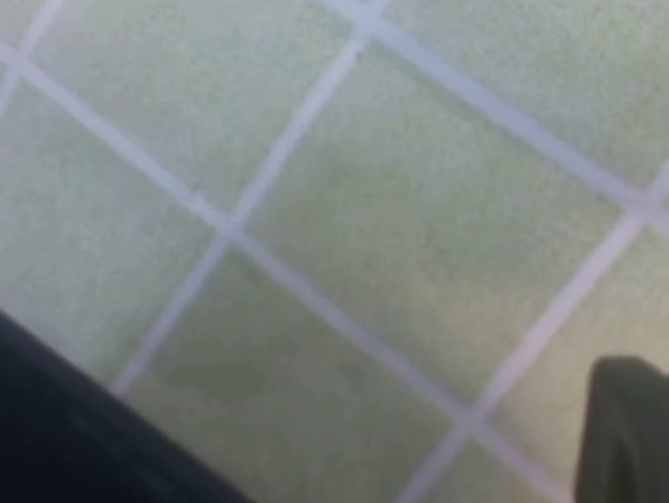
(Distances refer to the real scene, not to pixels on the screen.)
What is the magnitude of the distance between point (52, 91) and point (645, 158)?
9.4cm

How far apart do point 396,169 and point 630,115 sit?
0.033m

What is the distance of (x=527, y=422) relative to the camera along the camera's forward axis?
0.152m

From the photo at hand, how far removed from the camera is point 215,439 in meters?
0.166

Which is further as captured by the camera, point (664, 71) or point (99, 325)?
point (99, 325)

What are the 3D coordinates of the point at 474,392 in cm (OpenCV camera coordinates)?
(2.0, 2.0, 15.4)

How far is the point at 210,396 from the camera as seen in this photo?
166mm

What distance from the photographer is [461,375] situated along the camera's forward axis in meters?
0.154

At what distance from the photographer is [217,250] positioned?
0.541 feet

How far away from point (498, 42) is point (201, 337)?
0.209 feet

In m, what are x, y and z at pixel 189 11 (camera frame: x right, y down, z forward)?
(-0.023, -0.038, 0.165)

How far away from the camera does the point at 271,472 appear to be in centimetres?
16.3

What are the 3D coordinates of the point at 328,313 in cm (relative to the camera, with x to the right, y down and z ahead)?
(-0.1, 0.9, 16.0)

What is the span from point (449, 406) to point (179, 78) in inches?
2.59

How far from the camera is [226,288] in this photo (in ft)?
0.540

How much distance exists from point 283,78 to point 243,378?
0.047 metres

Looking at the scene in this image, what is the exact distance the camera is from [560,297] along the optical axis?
0.150 meters

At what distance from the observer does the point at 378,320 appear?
15.7cm

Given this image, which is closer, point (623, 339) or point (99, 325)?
point (623, 339)
